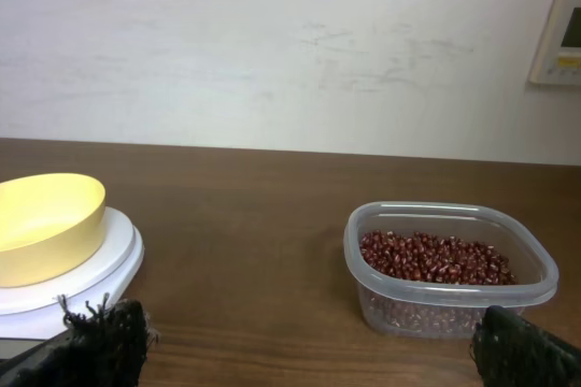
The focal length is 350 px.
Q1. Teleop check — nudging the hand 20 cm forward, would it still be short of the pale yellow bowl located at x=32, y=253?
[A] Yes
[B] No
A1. [B]

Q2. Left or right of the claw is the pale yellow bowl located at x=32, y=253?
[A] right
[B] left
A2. [B]

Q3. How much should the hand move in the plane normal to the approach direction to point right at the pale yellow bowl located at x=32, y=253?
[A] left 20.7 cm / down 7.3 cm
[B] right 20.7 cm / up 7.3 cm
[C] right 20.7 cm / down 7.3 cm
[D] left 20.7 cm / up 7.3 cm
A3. [A]

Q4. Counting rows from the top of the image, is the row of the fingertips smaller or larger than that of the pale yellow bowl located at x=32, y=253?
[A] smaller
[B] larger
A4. [B]

